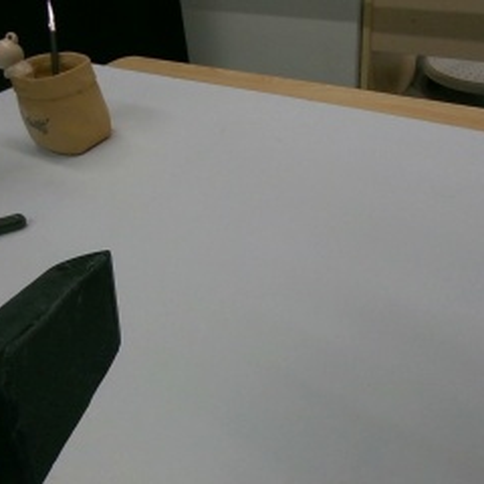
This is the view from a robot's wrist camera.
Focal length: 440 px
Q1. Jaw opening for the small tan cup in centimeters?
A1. Approx. 7.6 centimeters.

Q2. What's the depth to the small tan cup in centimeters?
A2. Approx. 39.4 centimeters.

